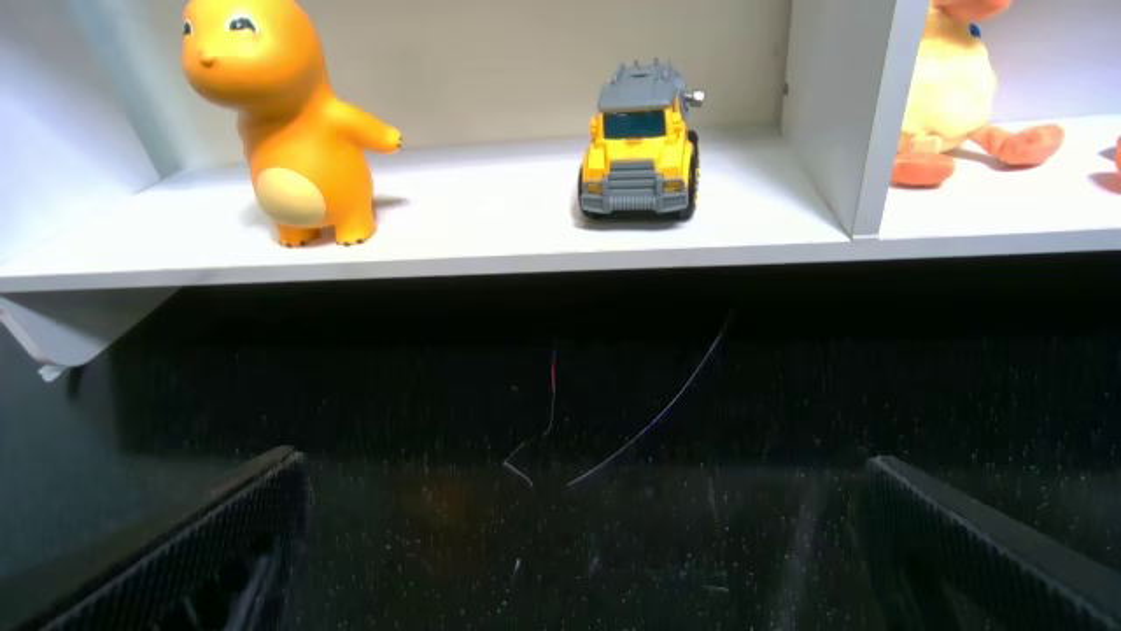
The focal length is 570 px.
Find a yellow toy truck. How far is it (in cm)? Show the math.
Position in the image: (640, 172)
Edges: (636, 212), (645, 65)
Span in pixels = √((645 - 636)² + (212 - 65)²) = 147 px
True span ≈ 8.0 cm
Depth = focal length × true span / span in pixels = 570 × 8.0 / 147 = 31.0 cm
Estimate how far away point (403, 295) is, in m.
0.477
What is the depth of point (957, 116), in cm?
31.1
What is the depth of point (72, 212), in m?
0.427
